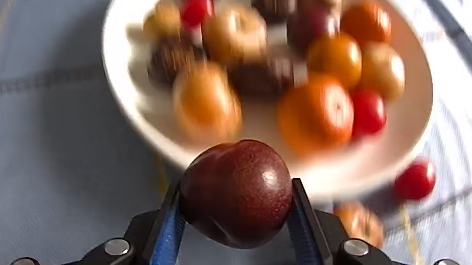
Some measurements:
Input: If a marble started at the plate at <367, 164> and rolled straight toward the left edge of the photo, would it cross the photo's centre line?
Output: yes
Input: If the camera panned left, would the plate at <367, 164>'s distance from the centre of the view grow?
Output: yes
